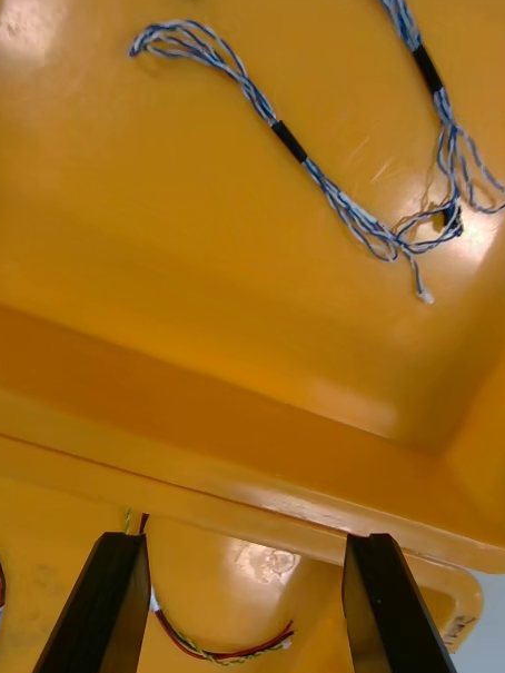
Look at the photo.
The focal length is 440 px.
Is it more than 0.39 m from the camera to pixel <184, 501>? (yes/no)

No

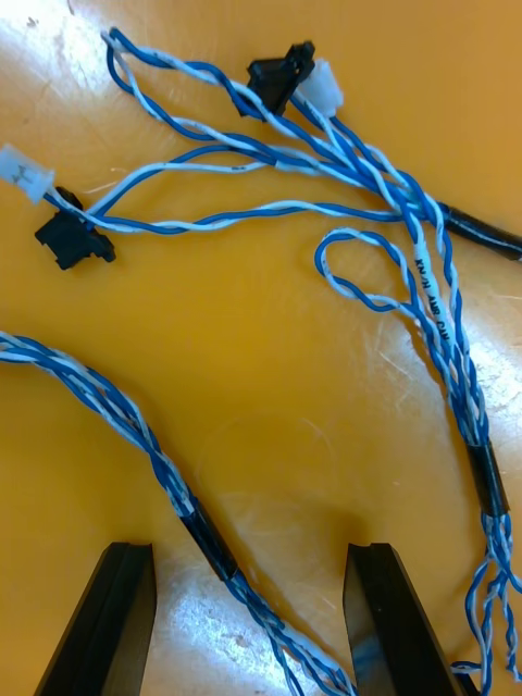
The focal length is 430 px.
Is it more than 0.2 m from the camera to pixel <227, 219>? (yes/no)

No

